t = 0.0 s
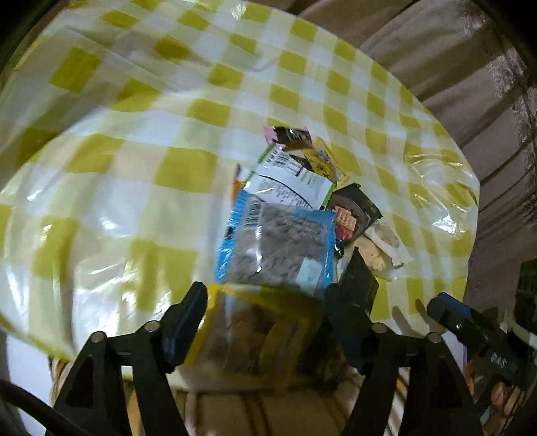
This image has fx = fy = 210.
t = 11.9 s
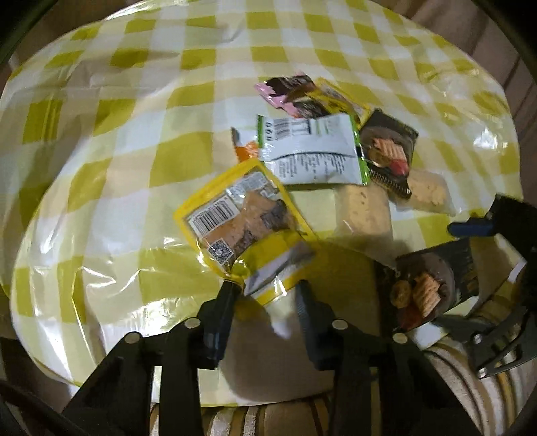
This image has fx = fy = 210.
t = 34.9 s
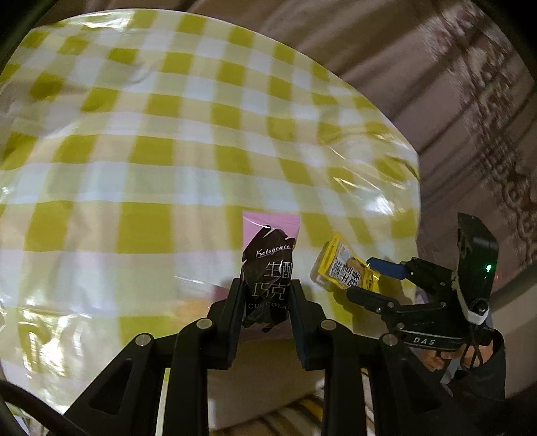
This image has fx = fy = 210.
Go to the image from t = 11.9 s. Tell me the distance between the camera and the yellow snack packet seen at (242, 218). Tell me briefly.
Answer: Roughly 13.4 centimetres.
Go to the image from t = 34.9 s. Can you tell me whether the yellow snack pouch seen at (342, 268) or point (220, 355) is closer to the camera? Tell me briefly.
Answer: Point (220, 355).
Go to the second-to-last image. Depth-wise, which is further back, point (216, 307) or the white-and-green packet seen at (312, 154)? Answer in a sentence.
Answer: The white-and-green packet seen at (312, 154) is the farther one.
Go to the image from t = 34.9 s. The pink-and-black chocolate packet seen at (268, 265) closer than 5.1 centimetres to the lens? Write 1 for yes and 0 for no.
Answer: 0
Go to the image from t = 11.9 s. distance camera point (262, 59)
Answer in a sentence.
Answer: That's 23.9 centimetres.
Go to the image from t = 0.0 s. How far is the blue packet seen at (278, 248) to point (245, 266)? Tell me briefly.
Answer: Looks like 2.9 centimetres.
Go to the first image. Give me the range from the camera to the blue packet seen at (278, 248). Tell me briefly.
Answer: Roughly 15.9 centimetres from the viewpoint.
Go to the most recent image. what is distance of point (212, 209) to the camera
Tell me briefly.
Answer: Depth: 22.2 centimetres.
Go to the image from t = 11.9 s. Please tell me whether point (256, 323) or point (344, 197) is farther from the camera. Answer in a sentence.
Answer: It would be point (344, 197).
